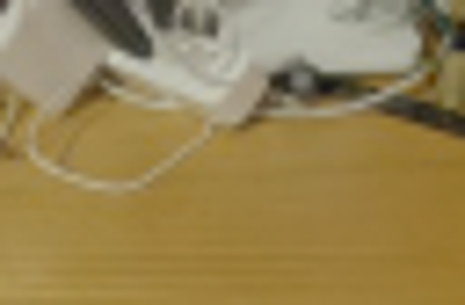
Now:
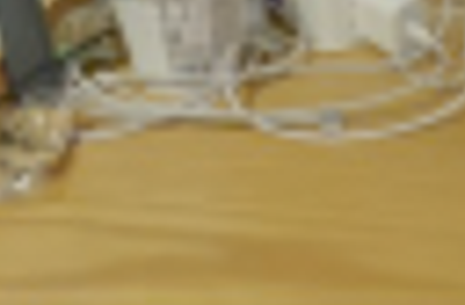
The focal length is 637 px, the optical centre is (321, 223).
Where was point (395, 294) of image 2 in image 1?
out of view
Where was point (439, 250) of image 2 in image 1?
out of view
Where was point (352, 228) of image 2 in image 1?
out of view
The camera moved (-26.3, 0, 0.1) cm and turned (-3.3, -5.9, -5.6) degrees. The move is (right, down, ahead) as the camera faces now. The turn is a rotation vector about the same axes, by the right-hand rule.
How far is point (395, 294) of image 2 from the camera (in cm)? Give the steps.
In image 1: out of view, so can't triangulate
Estimated depth ≈ 27.0 cm
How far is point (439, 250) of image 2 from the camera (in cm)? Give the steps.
In image 1: out of view, so can't triangulate
Estimated depth ≈ 28.8 cm
